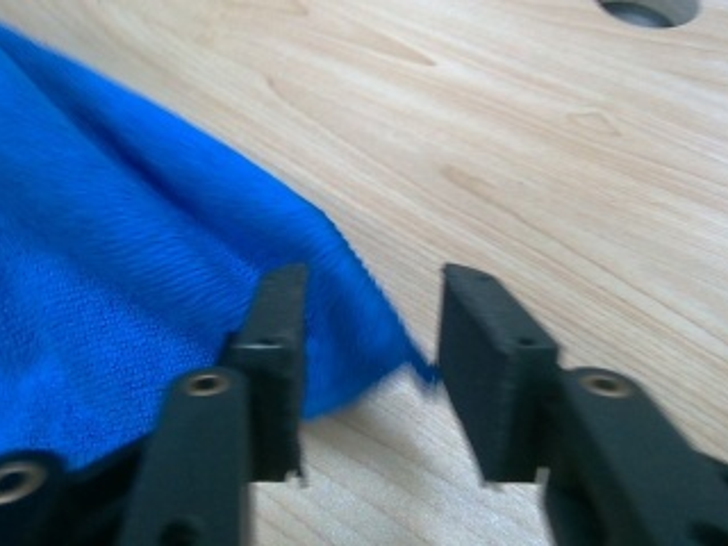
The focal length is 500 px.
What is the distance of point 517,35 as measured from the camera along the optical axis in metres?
0.239

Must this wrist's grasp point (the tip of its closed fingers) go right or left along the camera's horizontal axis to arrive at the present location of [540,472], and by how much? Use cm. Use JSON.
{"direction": "right", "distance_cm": 2.6}

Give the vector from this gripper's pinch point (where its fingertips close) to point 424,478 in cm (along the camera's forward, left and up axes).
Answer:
(2.6, -1.5, -5.1)

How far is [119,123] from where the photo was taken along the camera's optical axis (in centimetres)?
16.5

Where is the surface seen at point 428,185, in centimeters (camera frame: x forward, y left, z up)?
(19.2, -2.4, 3.4)

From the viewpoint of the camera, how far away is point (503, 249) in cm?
17.8

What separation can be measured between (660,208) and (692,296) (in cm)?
3.7

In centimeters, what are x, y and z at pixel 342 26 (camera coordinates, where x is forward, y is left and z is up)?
(24.1, 1.1, 12.1)

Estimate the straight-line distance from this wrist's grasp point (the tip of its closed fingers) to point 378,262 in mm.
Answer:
62

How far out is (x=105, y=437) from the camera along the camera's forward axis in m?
0.129

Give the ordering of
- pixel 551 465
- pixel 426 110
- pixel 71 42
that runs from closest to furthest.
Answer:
pixel 551 465
pixel 426 110
pixel 71 42

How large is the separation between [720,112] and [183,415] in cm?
24.5

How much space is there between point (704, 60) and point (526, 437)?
23.4cm

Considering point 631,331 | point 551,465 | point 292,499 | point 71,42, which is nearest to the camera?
point 551,465

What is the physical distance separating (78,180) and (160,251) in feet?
0.119

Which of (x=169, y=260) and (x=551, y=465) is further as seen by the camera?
(x=169, y=260)

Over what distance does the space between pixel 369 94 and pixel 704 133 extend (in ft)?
0.450

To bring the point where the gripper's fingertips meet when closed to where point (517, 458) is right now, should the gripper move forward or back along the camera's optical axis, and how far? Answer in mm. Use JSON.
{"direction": "back", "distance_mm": 35}

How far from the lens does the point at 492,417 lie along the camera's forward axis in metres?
0.079

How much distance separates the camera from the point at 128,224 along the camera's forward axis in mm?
156

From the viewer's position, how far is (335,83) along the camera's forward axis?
0.220 meters

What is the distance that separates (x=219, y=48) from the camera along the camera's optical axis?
0.231m

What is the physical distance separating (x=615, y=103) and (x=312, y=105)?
0.423 feet

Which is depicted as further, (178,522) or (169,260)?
(169,260)

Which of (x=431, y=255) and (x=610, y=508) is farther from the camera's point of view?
(x=431, y=255)

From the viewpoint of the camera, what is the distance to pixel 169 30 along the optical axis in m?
0.238

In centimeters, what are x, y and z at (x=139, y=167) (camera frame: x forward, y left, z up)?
(16.7, 7.8, 3.7)
